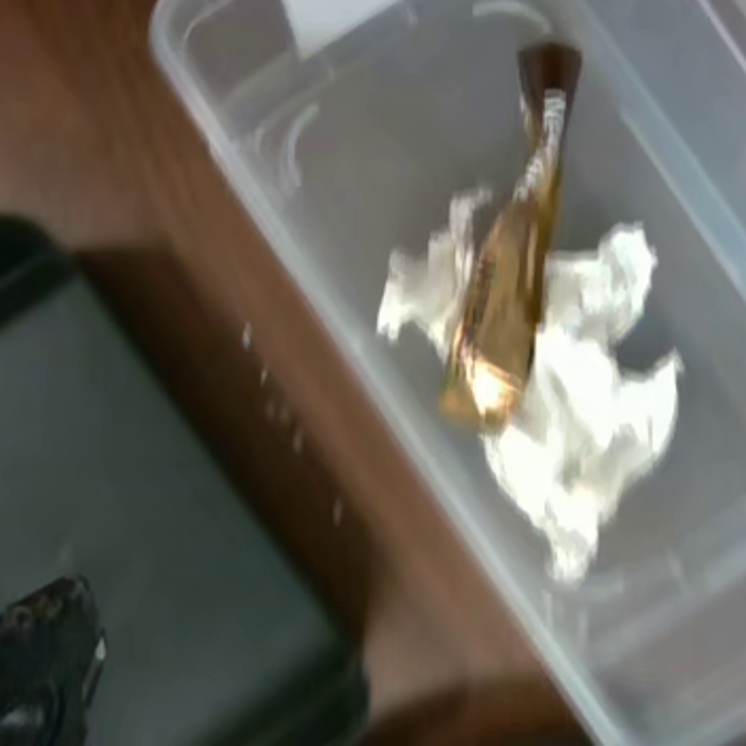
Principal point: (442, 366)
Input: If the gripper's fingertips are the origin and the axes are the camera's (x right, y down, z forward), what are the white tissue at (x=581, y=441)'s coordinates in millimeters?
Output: (65, 1, 218)
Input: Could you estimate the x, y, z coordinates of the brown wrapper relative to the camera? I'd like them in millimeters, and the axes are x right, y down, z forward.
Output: (28, -27, 304)
